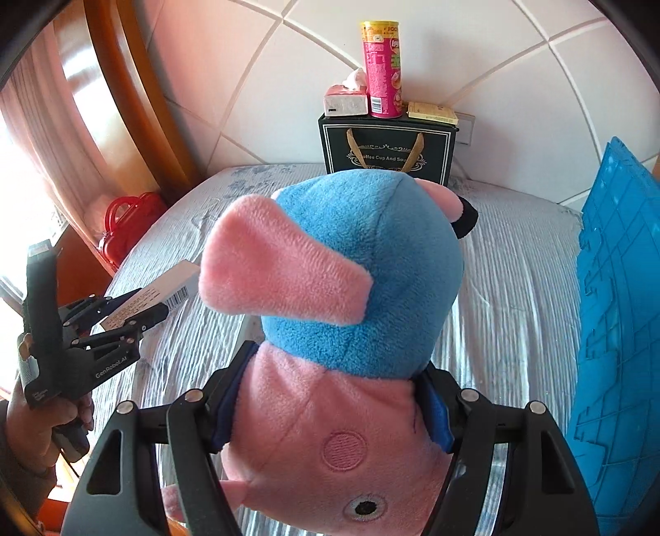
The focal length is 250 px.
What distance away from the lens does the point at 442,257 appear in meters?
0.09

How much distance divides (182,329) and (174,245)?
0.869 ft

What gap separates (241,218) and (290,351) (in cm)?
5.1

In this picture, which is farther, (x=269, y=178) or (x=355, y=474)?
(x=269, y=178)

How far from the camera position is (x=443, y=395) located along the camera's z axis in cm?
7.5

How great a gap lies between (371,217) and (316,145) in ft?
2.18

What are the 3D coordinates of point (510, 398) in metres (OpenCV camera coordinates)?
(0.268, 0.177, 0.274)

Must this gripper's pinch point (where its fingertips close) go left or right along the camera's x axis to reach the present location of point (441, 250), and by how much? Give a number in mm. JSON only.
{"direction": "right", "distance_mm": 39}

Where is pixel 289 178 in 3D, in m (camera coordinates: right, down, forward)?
(-0.108, -0.274, 0.650)

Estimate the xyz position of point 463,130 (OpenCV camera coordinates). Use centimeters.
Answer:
(31.5, -35.1, 46.0)

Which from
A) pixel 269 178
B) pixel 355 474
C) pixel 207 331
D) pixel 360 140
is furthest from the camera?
pixel 269 178

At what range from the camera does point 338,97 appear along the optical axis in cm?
40.1

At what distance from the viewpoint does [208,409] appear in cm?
7.0

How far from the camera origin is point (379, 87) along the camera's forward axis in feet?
1.19

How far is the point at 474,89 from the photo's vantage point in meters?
0.37

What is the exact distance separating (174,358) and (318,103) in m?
0.66

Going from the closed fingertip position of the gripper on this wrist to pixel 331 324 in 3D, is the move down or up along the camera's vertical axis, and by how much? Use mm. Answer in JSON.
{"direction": "up", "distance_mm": 23}

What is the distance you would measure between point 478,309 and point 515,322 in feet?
0.25

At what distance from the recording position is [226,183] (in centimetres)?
69.8

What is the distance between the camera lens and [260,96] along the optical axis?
0.54m

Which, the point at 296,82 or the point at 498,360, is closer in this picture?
the point at 498,360

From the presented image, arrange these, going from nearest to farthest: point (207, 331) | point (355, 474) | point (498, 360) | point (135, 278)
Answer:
1. point (355, 474)
2. point (498, 360)
3. point (207, 331)
4. point (135, 278)

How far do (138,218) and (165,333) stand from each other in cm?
51.5

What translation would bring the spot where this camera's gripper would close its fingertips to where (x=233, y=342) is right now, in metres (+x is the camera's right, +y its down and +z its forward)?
(-0.160, 0.067, 0.263)

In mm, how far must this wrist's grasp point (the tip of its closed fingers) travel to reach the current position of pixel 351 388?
49

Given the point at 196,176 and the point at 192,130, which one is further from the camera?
the point at 196,176

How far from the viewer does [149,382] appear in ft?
1.20
